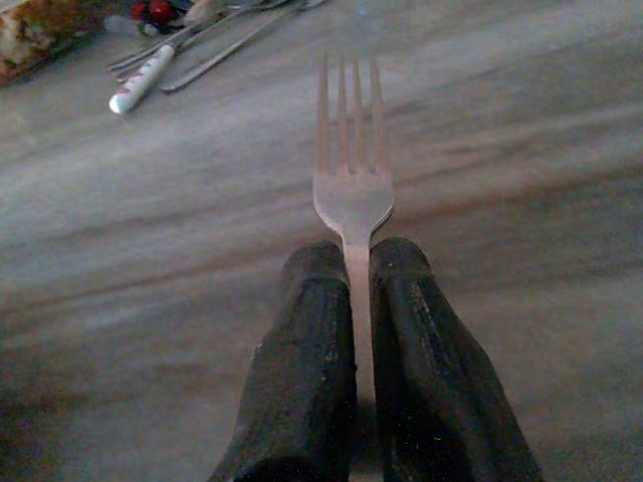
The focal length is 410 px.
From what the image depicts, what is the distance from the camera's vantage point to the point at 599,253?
0.383ft

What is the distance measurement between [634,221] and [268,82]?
187mm

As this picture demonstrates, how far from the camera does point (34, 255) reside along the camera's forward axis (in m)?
0.178

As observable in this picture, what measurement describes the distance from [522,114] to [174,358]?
159mm

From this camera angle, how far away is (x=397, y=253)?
0.304ft

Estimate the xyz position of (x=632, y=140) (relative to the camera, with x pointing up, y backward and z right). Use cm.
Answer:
(3.4, -14.2, 10.9)

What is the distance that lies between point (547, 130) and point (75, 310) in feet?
0.623

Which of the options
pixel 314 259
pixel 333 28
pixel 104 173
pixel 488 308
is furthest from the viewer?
pixel 333 28

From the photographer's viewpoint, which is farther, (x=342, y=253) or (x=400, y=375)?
(x=342, y=253)

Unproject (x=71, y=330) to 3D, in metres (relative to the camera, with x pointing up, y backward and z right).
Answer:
(-0.034, -0.144, -0.088)

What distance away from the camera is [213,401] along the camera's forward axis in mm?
115

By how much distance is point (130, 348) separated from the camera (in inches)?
5.24

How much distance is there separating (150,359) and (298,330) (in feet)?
0.276

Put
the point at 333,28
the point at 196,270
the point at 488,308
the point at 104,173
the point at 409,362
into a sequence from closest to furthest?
the point at 409,362 → the point at 488,308 → the point at 196,270 → the point at 104,173 → the point at 333,28

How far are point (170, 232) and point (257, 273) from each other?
49 mm

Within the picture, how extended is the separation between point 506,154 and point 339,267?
0.100 m

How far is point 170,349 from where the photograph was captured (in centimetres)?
12.9

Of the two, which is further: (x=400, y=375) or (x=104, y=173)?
(x=104, y=173)

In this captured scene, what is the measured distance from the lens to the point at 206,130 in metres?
0.215

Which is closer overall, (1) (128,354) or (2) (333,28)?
(1) (128,354)

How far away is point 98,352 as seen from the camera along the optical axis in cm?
13.5

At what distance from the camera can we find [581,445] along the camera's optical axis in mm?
89

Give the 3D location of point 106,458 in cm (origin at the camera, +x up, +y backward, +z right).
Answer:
(-6.1, -11.1, -5.8)
